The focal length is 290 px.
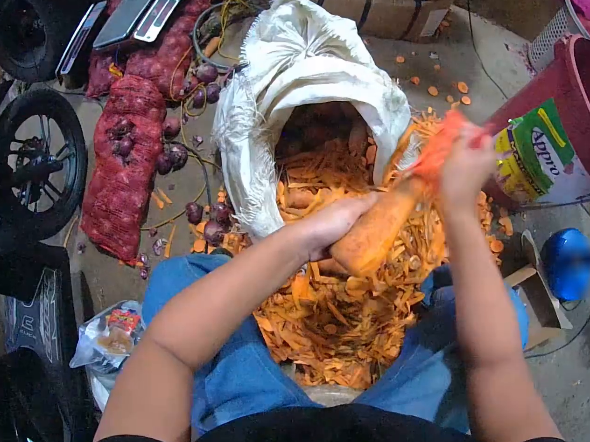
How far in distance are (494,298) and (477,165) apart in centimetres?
15.4

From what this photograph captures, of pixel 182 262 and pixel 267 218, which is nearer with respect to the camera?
pixel 182 262

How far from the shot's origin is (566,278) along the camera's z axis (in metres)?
0.752

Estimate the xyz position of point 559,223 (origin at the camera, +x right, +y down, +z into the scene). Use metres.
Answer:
(1.037, 0.011, 0.778)

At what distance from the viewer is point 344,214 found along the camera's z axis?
0.300 m

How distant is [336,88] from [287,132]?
393 mm

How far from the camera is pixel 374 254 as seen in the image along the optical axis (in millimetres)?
289

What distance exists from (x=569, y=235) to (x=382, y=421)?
1.161 meters

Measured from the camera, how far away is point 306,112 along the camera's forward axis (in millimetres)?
874

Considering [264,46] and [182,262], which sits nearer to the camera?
[182,262]

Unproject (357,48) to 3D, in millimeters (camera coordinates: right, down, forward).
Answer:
(118, -365, 519)

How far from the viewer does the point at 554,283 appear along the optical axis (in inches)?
29.97

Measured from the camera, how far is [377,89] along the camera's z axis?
45.3 cm

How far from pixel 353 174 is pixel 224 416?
1.872 ft

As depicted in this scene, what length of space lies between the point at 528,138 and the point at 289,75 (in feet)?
1.998

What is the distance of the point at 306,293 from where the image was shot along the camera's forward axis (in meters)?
0.605

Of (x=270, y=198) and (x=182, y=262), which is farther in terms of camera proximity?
(x=270, y=198)

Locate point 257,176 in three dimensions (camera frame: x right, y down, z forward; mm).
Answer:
(-84, -98, 634)

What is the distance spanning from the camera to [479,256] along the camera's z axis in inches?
10.73

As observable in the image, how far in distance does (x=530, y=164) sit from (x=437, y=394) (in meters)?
0.631

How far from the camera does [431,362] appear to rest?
34.3cm
